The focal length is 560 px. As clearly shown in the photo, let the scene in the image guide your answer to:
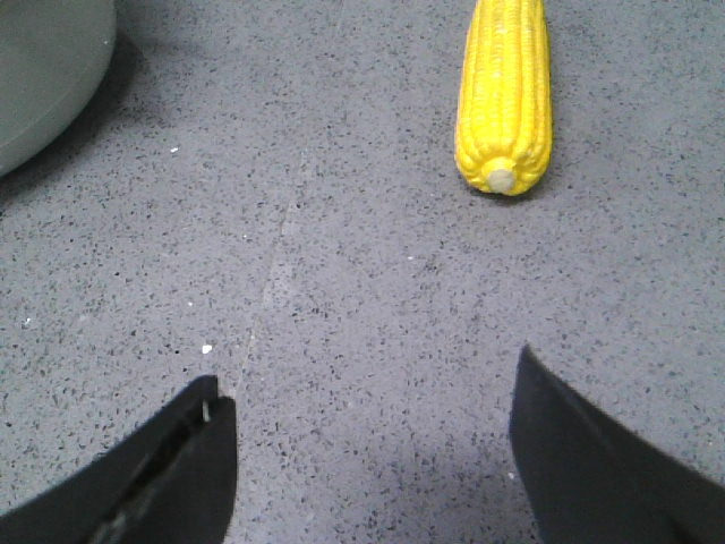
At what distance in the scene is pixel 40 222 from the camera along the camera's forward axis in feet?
1.051

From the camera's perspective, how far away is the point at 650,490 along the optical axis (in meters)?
0.070

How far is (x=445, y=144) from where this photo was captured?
334mm

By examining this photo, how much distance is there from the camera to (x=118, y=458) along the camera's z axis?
0.082 m

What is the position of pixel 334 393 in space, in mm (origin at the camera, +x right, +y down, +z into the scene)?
(-11, 63, 261)

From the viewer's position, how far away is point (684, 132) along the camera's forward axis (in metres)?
0.328

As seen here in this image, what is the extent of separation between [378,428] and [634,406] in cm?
11.5

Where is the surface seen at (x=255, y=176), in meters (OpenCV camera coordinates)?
(-0.061, -0.049, 0.329)

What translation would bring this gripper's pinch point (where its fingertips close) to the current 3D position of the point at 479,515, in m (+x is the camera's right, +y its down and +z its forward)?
(0.047, 0.074, 0.116)

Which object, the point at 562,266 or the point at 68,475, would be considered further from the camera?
the point at 562,266

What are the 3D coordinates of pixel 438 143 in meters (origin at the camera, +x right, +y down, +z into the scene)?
(0.048, -0.069, 0.335)

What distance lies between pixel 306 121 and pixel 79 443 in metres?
0.215

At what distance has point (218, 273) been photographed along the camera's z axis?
0.297 metres

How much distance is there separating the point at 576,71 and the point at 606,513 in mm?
339

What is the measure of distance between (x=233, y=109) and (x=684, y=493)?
337mm

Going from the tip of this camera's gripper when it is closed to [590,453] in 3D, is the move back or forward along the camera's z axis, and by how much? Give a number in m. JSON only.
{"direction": "back", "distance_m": 0.036}

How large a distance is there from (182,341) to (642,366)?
22.0 centimetres

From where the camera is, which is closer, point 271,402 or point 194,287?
point 271,402

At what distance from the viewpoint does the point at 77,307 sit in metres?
0.291

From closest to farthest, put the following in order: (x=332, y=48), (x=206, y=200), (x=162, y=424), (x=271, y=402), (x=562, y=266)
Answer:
(x=162, y=424), (x=271, y=402), (x=562, y=266), (x=206, y=200), (x=332, y=48)

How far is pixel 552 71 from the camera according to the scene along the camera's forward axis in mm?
360

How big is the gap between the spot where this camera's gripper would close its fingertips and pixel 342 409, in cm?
14.6

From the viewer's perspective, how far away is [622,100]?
34.4cm

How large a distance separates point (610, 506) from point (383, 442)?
7.21 inches

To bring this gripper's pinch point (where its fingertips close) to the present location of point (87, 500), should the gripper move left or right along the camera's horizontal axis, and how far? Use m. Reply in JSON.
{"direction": "left", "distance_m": 0.037}

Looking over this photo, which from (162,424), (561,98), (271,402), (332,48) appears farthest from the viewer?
(332,48)

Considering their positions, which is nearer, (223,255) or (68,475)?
(68,475)
